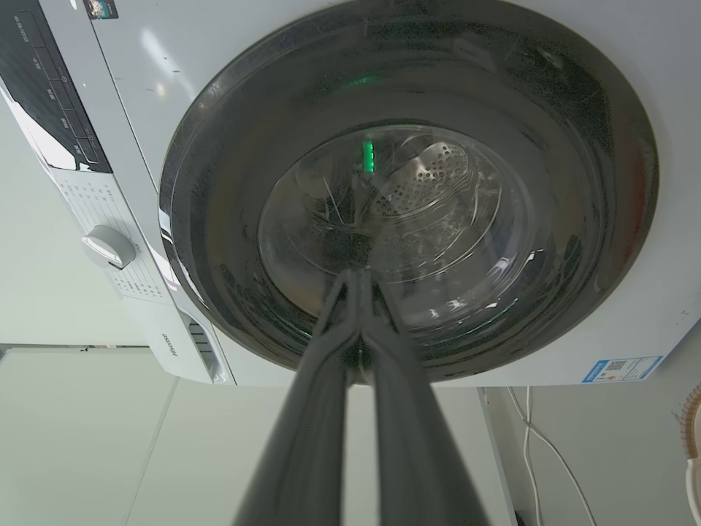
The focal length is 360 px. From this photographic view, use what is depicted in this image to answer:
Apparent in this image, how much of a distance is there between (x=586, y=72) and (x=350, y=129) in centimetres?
18.2

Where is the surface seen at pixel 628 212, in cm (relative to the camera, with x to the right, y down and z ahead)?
(26.4, -4.8, 33.5)

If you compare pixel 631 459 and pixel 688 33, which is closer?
pixel 688 33

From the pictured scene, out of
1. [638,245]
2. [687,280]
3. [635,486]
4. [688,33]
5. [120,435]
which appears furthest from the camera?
[120,435]

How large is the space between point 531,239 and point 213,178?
1.084ft

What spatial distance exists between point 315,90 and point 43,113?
0.28 meters

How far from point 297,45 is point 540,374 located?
22.75 inches

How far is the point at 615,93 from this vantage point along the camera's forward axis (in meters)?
0.27

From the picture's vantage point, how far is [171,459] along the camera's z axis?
119.2cm

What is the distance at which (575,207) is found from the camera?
344mm

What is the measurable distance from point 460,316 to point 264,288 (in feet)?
0.86

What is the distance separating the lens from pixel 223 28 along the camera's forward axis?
273 millimetres

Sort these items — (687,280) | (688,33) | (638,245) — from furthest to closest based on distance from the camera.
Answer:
(687,280)
(638,245)
(688,33)

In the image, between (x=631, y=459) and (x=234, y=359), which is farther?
(x=631, y=459)

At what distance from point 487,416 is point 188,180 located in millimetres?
1375

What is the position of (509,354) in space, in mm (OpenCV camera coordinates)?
(213, 123, 484)

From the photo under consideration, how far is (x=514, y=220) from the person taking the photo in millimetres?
392

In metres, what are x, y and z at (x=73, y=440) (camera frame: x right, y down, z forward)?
(-0.973, 0.622, 1.256)

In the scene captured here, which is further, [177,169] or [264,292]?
[264,292]

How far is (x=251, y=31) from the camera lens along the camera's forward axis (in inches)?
10.84

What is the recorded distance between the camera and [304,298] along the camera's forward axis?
1.568 ft

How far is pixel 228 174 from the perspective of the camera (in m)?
0.32

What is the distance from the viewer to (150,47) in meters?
0.29
